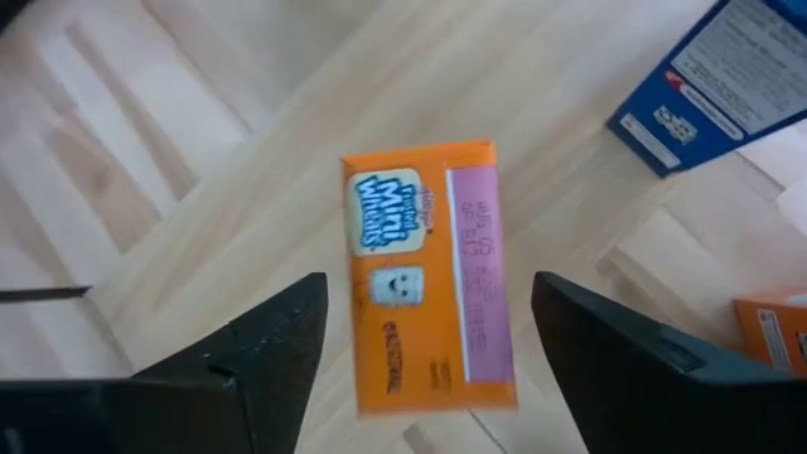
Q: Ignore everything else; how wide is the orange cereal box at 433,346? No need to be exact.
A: 4 cm
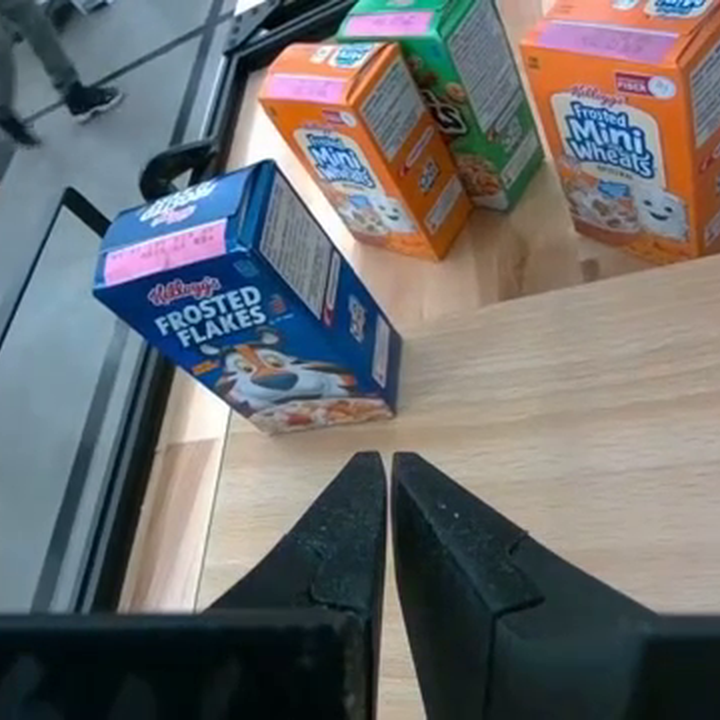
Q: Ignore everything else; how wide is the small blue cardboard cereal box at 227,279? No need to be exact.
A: 8 cm
